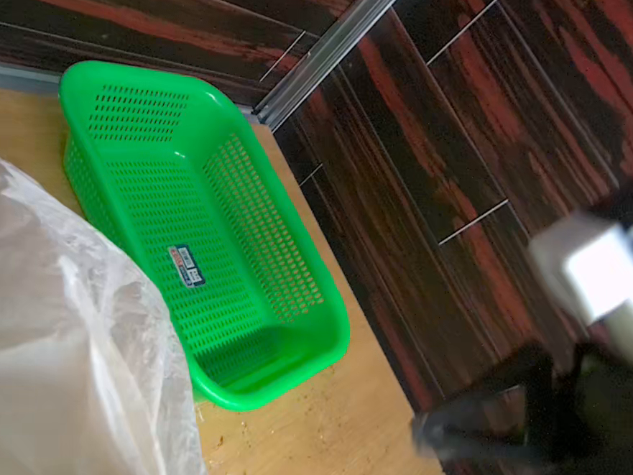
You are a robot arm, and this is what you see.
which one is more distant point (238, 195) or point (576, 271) Point (238, 195)
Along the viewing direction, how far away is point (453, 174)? About 77.0 centimetres
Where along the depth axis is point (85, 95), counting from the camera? About 47.9 centimetres
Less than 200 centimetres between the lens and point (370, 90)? Yes
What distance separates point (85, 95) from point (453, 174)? About 52.2 centimetres
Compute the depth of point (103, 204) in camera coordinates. About 44.9 centimetres
